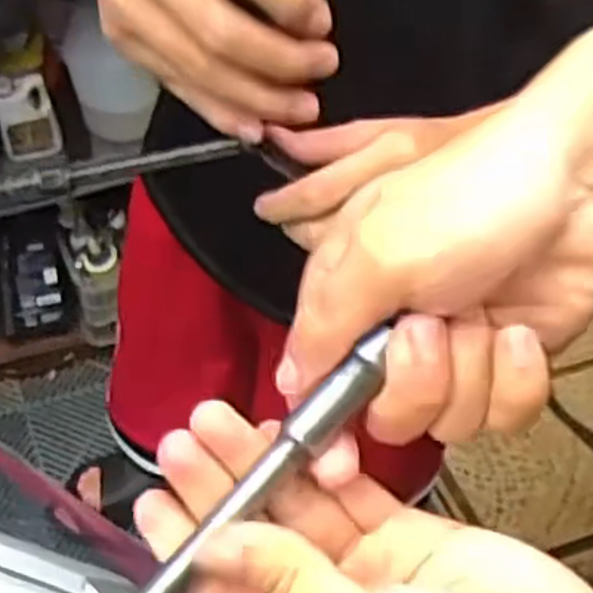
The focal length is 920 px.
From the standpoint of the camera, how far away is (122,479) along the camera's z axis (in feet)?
4.889

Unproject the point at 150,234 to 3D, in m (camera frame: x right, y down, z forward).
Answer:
(-0.154, -0.065, 0.962)

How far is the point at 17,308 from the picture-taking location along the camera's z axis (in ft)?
5.398

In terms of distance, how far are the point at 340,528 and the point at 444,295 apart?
87 millimetres

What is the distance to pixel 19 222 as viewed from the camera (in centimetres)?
157.4

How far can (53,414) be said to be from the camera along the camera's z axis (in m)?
1.647

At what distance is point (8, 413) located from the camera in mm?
1620

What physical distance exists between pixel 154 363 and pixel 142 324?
0.146 feet

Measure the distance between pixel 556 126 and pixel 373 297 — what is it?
7.6cm

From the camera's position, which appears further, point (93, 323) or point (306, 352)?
point (93, 323)

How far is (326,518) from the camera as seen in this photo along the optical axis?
305 millimetres

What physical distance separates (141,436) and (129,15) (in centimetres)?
71.5

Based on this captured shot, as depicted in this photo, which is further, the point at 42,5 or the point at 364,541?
the point at 42,5

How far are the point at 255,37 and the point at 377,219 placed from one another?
137 mm

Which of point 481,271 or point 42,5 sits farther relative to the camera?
point 42,5

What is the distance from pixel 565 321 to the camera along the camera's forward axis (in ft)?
0.988

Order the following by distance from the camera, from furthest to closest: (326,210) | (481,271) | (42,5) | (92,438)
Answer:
1. (92,438)
2. (42,5)
3. (326,210)
4. (481,271)

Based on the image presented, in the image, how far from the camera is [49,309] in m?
1.650

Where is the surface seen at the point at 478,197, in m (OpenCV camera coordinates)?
(0.054, -0.029, 0.279)

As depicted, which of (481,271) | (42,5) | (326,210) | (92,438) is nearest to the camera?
(481,271)

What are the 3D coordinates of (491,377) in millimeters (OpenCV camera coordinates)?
(61, 26, 291)

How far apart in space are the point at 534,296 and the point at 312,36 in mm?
154

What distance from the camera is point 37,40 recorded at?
1.536 m
